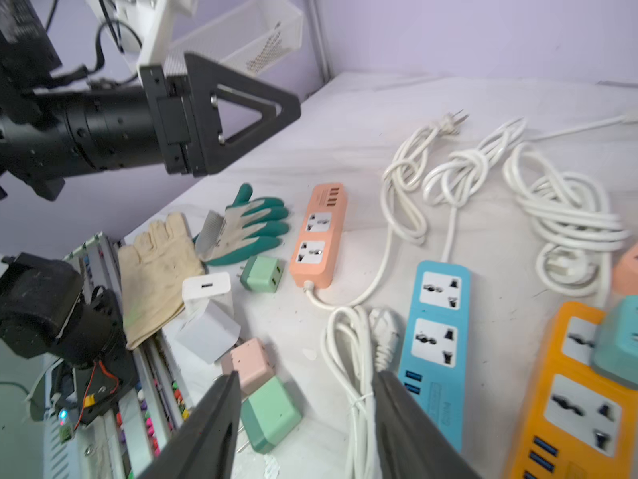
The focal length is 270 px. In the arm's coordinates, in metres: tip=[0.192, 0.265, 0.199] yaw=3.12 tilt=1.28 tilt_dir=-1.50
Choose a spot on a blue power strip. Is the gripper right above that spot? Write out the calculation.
Blue power strip: at (433, 360)
Spot straight below the gripper: (368, 465)
Offset right in the image ~ 0.068 m
Offset up in the image ~ 0.062 m
Image right, in the arm's axes = (cos(yaw), sin(yaw)) = (cos(3.12), sin(3.12)) = (-1.000, 0.022)
Image up, in the arm's axes = (-sin(yaw), cos(yaw)) = (-0.022, -1.000)
Move = offset right * image right + offset up * image up = 0.068 * (-1.000, 0.022) + 0.062 * (-0.022, -1.000) = (-0.069, -0.061) m
New position = tip + move = (0.192, 0.265) + (-0.069, -0.061) = (0.123, 0.204) m
Distance to move = sqrt((-0.069)**2 + (-0.061)**2) = 0.092 m
Lined up (within 0.02 m)? 0.092 >= 0.02, so no
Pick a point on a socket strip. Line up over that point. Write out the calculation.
Socket strip: at (316, 250)
Spot straight below the gripper: (368, 465)
Offset right in the image ~ -0.029 m
Offset up in the image ~ 0.203 m
Image right, in the arm's axes = (cos(yaw), sin(yaw)) = (cos(3.12), sin(3.12)) = (-1.000, 0.022)
Image up, in the arm's axes = (-sin(yaw), cos(yaw)) = (-0.022, -1.000)
Move = offset right * image right + offset up * image up = -0.029 * (-1.000, 0.022) + 0.203 * (-0.022, -1.000) = (0.025, -0.204) m
New position = tip + move = (0.192, 0.265) + (0.025, -0.204) = (0.217, 0.061) m
Distance to move = sqrt(0.025**2 + (-0.204)**2) = 0.206 m
Lined up already (within 0.02 m)? 0.206 >= 0.02, so no
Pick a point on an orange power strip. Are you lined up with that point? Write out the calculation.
Orange power strip: at (577, 428)
Spot straight below the gripper: (368, 465)
Offset right in the image ~ 0.143 m
Offset up in the image ~ 0.013 m
Image right, in the arm's axes = (cos(yaw), sin(yaw)) = (cos(3.12), sin(3.12)) = (-1.000, 0.022)
Image up, in the arm's axes = (-sin(yaw), cos(yaw)) = (-0.022, -1.000)
Move = offset right * image right + offset up * image up = 0.143 * (-1.000, 0.022) + 0.013 * (-0.022, -1.000) = (-0.143, -0.010) m
New position = tip + move = (0.192, 0.265) + (-0.143, -0.010) = (0.049, 0.255) m
Distance to move = sqrt((-0.143)**2 + (-0.010)**2) = 0.143 m
Lined up (within 0.02 m)? 0.143 >= 0.02, so no
